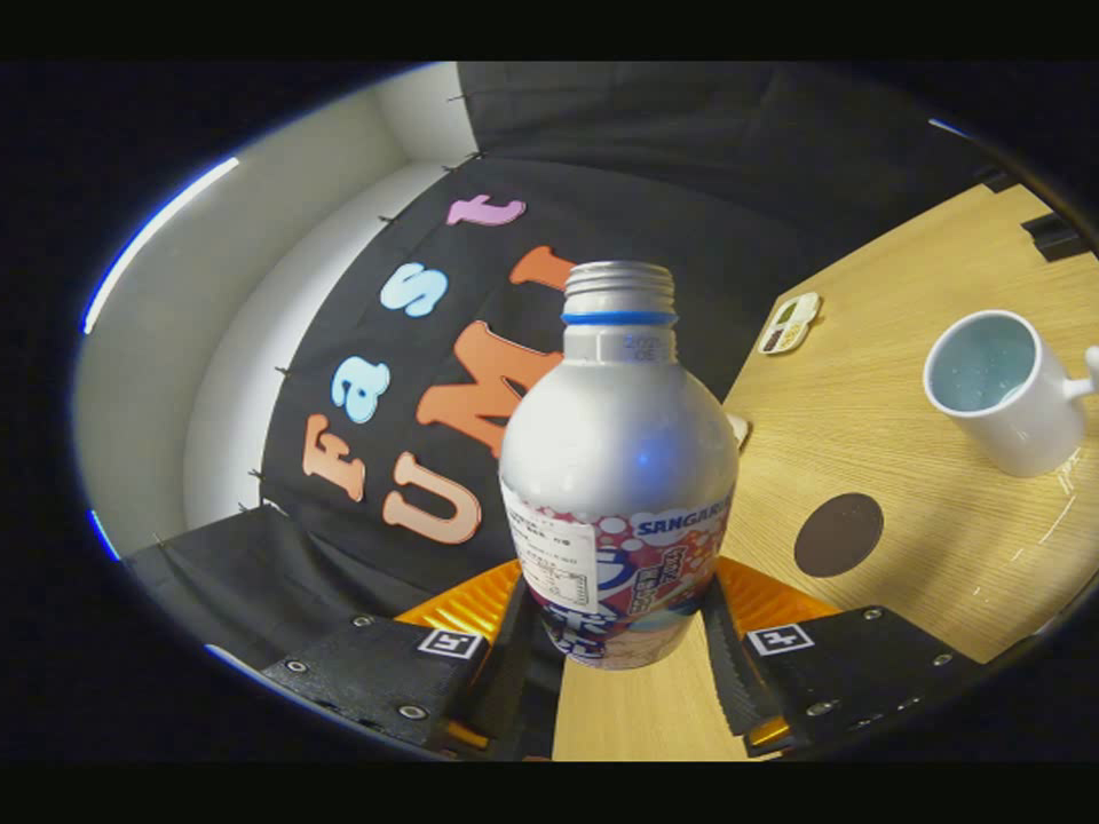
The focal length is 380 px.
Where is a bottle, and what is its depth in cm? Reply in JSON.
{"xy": [616, 458], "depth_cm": 7.8}
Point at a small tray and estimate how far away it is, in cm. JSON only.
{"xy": [790, 323], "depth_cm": 47.5}
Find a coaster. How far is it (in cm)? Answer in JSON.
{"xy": [838, 535], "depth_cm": 21.1}
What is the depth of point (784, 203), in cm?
63.2
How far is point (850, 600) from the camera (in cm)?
16.3
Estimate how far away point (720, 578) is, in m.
0.113
